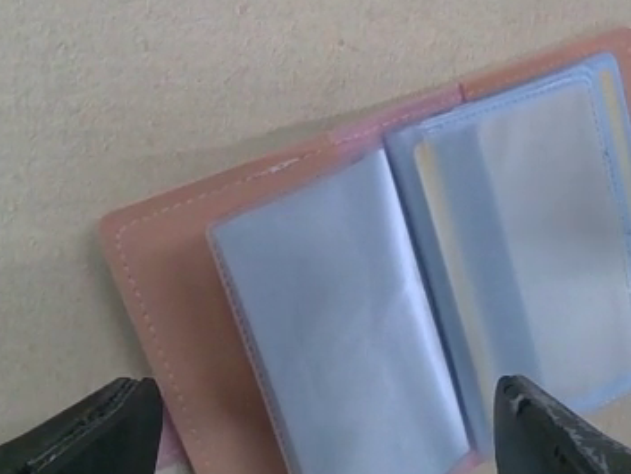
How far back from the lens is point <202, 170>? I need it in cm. 18.3 cm
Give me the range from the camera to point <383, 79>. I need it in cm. 19.7 cm
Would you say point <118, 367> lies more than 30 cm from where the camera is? no
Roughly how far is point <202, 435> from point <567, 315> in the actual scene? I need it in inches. 4.0 in
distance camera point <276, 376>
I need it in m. 0.165 m
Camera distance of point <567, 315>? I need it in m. 0.206 m
